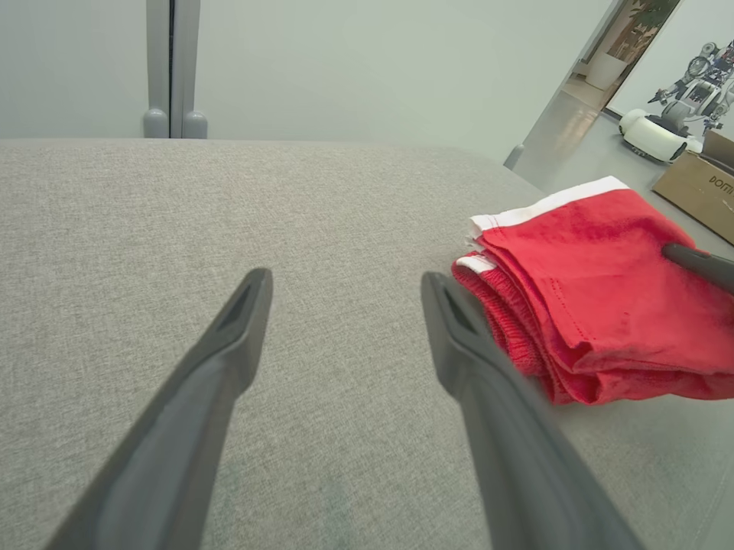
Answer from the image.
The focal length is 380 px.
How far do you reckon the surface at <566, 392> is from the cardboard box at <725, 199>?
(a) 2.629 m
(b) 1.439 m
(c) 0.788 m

a

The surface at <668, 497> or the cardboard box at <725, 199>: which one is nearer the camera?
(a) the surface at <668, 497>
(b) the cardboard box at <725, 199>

a

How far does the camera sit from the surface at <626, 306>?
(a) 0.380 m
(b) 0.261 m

b

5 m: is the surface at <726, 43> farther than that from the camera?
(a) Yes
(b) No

b

